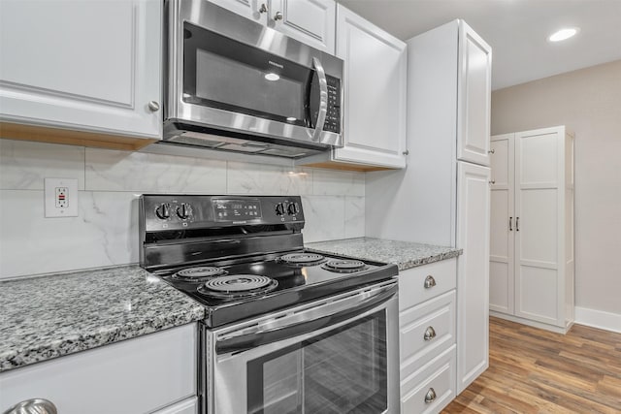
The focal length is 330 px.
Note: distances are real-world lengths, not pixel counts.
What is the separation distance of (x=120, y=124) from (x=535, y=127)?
3919 mm

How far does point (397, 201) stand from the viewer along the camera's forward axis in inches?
81.1

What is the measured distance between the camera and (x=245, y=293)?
2.96 ft

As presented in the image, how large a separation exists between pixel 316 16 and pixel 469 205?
50.9 inches

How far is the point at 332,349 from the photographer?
1.08 m

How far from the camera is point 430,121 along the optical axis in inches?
74.8

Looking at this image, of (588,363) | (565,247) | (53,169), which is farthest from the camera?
(565,247)

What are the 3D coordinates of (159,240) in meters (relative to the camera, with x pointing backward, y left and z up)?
(-1.25, 0.58, -0.13)

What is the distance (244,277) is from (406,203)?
126 cm

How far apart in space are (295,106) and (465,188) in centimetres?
108

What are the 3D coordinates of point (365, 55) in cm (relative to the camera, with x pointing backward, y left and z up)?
(-173, -29, 80)

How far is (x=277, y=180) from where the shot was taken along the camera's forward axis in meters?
1.78

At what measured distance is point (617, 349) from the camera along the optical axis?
8.54ft

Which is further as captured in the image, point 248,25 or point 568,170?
point 568,170

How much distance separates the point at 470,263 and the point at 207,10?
71.0 inches

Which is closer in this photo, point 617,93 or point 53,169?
point 53,169

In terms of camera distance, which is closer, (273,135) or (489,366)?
(273,135)

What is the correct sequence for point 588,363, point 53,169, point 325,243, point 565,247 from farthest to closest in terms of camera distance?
point 565,247 → point 588,363 → point 325,243 → point 53,169

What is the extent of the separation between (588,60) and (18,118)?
4087 millimetres

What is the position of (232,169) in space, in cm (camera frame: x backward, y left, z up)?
(-159, 38, 18)

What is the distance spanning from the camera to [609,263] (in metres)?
3.04

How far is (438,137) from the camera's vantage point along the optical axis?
186 centimetres

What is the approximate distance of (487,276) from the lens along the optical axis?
83.7 inches
